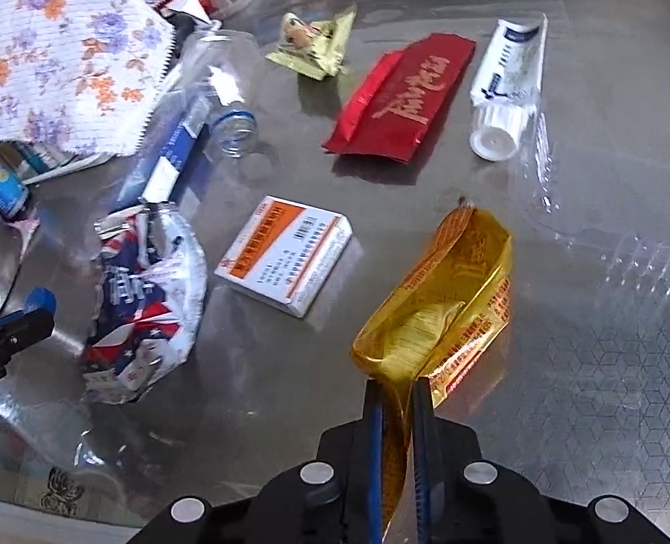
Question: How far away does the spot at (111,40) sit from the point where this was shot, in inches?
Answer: 13.5 inches

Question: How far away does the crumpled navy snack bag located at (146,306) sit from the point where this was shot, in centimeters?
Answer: 16.9 centimeters

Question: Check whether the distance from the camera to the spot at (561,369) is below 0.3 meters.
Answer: Yes

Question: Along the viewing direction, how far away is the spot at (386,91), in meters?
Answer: 0.243 meters

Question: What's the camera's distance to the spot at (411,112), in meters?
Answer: 0.226 meters

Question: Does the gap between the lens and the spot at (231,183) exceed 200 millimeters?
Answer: Yes

